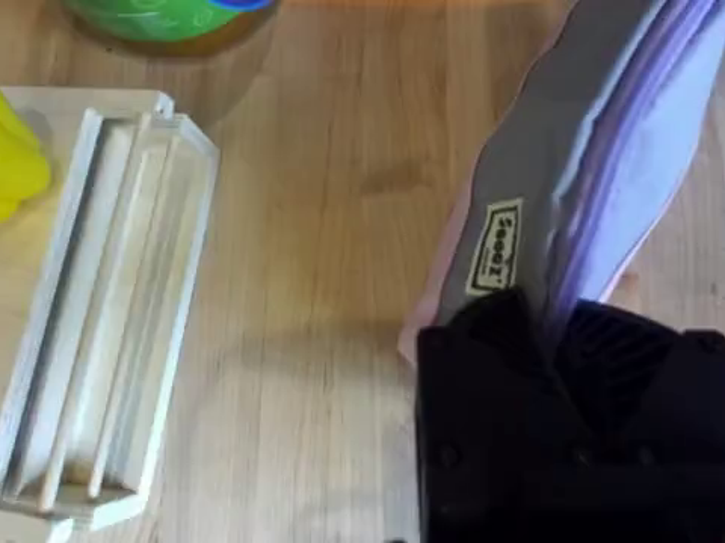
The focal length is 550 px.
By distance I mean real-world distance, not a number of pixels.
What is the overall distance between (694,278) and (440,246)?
12.3 centimetres

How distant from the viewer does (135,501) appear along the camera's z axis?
0.850ft

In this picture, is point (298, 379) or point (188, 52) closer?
point (298, 379)

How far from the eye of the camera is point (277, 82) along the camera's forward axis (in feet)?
1.021

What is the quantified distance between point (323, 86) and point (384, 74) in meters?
0.034

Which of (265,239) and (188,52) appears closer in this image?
(265,239)

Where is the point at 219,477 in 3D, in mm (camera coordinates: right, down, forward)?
(-68, 98, 267)

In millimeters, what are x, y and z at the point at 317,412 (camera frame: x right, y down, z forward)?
(-21, 68, 267)

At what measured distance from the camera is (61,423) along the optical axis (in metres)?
0.241

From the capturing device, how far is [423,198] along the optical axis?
283 millimetres

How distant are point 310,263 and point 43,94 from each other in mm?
141

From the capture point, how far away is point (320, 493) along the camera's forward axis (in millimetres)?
259

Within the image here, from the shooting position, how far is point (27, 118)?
258mm

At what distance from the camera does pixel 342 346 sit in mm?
273

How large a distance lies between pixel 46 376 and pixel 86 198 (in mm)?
79

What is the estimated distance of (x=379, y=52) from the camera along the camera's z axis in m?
0.306

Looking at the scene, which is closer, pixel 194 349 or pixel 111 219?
pixel 111 219

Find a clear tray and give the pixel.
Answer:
[98, 308]
